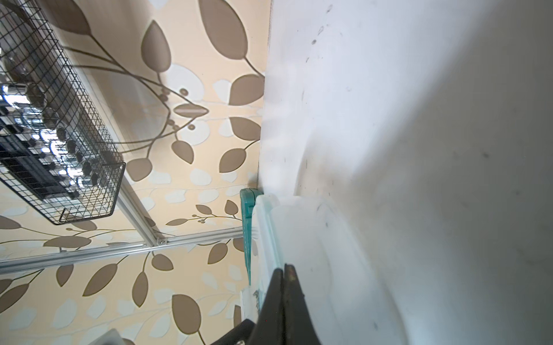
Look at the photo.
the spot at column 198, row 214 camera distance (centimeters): 77.3
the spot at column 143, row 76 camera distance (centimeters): 39.8
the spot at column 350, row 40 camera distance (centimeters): 13.4
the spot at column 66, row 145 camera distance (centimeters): 29.9
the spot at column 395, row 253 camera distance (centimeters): 11.0
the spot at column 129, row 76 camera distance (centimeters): 39.3
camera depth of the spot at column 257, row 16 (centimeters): 37.7
